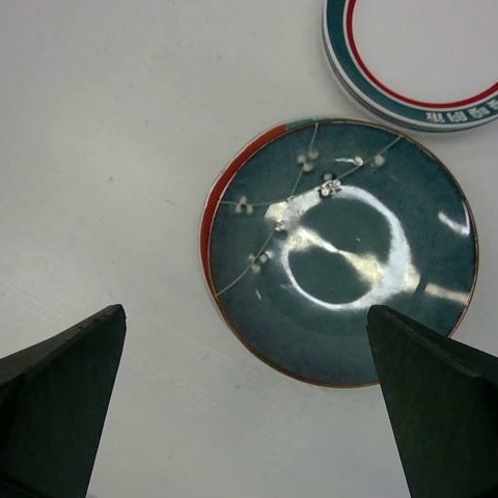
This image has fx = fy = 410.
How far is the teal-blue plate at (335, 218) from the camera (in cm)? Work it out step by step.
Real size ≈ 21.5 cm
Edges: (224, 318), (450, 173)
Size in the image = √((450 - 224)² + (318 - 173)²) = 269 px
Distance = focal length · real size / size in the image = 410 · 21.5 / 269 = 32.8 cm
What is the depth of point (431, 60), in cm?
35.6
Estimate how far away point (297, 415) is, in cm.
35.9
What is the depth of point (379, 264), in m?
0.341
